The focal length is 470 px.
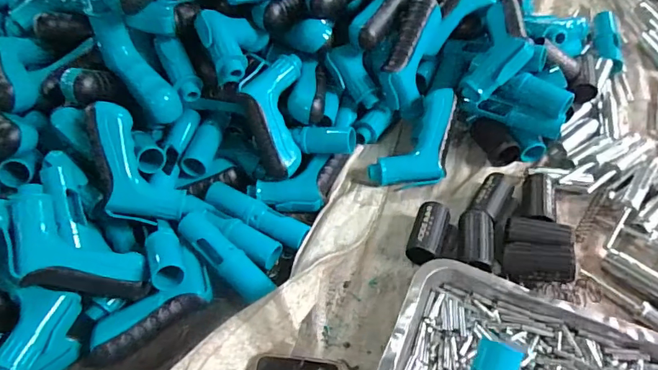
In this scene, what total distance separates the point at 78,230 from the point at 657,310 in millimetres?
541

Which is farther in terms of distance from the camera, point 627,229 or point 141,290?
point 627,229

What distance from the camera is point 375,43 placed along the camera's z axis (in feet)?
1.817

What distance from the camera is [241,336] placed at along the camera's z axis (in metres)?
0.420

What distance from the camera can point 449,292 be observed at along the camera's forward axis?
44.5cm

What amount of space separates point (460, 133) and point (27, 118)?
1.638 ft

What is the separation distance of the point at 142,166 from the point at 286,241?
0.169m

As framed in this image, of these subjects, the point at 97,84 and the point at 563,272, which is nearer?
the point at 563,272

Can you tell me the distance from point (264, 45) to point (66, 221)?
301mm

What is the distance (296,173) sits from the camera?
54.0 cm

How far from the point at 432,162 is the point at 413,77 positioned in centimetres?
10.6

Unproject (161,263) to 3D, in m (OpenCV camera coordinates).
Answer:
(-0.151, 0.071, 0.428)

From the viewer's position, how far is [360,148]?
586 mm

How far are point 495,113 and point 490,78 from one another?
2.10 inches

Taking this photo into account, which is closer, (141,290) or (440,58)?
(141,290)

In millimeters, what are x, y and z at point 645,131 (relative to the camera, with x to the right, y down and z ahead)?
(397, -67, 594)

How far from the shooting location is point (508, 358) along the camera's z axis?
12.72 inches

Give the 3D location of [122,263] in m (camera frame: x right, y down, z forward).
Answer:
(-0.190, 0.072, 0.435)

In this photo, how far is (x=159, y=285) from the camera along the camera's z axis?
0.427m

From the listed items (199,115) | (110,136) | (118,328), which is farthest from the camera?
(199,115)

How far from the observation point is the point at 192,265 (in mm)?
462

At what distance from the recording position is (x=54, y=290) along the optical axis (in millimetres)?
412

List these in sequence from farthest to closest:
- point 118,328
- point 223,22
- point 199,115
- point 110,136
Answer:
point 199,115
point 223,22
point 110,136
point 118,328
